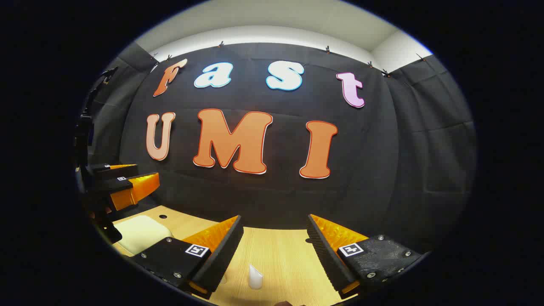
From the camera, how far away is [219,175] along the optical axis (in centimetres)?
59.8

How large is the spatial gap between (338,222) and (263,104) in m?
0.840

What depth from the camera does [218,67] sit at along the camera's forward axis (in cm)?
57.2

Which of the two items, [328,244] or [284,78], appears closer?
[328,244]

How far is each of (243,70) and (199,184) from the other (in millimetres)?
697

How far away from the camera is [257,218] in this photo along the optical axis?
64.8 cm

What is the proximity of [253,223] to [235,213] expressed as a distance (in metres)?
0.114

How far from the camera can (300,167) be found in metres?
0.614

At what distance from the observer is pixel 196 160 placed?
1.913ft

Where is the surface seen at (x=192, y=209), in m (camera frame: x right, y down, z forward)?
(-0.453, 0.339, 0.623)

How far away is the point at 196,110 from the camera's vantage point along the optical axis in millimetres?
573

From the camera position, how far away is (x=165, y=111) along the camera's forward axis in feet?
1.824

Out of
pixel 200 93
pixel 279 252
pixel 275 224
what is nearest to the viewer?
pixel 279 252

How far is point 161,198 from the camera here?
598 millimetres

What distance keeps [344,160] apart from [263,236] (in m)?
0.606

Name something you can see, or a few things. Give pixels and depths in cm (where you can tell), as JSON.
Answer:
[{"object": "light wooden table", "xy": [281, 259], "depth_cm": 41.6}, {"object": "white pointed bottle", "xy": [254, 277]}, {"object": "suitcase", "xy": [140, 231]}]

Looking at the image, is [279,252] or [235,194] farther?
[235,194]

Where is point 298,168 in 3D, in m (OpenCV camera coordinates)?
(0.117, 0.059, 0.614)
